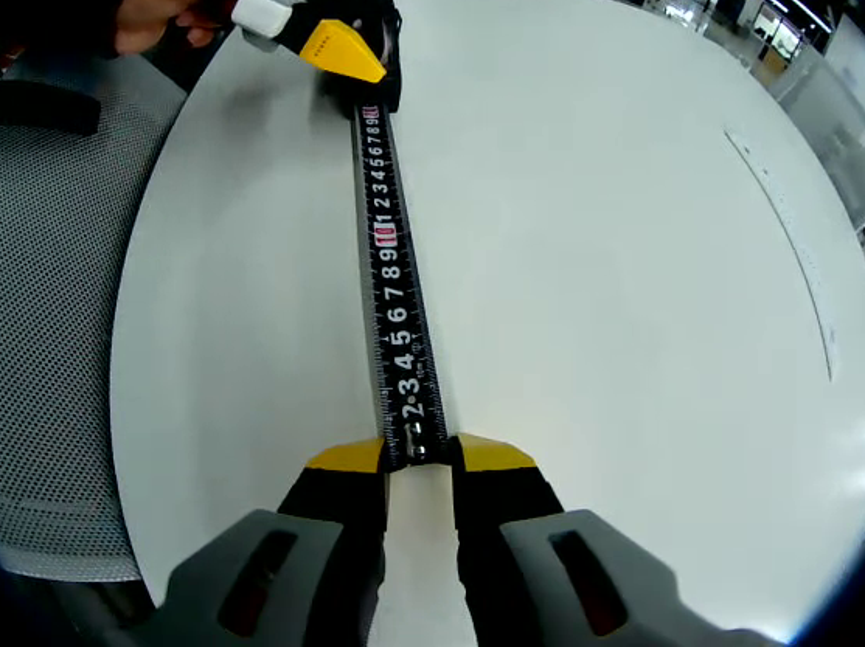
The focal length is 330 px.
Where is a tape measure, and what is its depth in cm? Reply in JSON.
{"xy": [410, 407], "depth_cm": 11.8}
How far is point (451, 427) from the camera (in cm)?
13.0
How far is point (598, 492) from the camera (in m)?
0.112
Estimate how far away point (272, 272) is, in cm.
16.2
